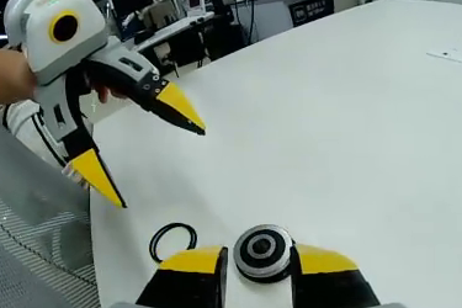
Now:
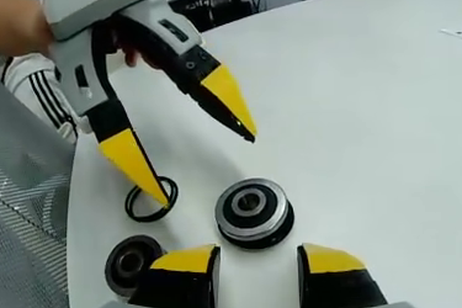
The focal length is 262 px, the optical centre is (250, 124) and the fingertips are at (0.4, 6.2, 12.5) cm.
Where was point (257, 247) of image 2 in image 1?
[269, 282]
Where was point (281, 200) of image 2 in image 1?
[287, 241]
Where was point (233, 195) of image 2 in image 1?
[248, 240]
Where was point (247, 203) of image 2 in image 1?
[260, 247]
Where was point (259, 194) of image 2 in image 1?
[270, 239]
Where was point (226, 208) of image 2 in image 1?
[242, 251]
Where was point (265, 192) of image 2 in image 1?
[274, 237]
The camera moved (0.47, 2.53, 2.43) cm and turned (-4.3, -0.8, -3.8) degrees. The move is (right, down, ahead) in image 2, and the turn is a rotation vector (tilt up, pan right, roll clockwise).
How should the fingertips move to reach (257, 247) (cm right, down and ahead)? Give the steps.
Match in image 1: (269, 282)
Lens distortion: too large to triangulate
Depth ≈ 13.3 cm
Right of the camera ≈ 0.4 cm
Down from the camera ≈ 6.8 cm
Offset = (right, down, depth) - fingertips = (0.4, 6.8, 13.3) - (0.4, 6.2, 12.5) = (0.0, 0.6, 0.8) cm
Between the fingers? maybe
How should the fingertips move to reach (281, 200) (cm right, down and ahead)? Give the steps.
Match in image 1: (287, 241)
Lens distortion: too large to triangulate
Depth ≈ 14.0 cm
Right of the camera = (x - centre x) · depth / focal length = (281 - 250) · 14.0 / 262 = 1.7 cm
Down from the camera = (y - centre y) · depth / focal length = (200 - 124) · 14.0 / 262 = 4.1 cm
Offset = (right, down, depth) - fingertips = (1.7, 4.1, 14.0) - (0.4, 6.2, 12.5) = (1.3, -2.1, 1.5) cm
Between the fingers? no
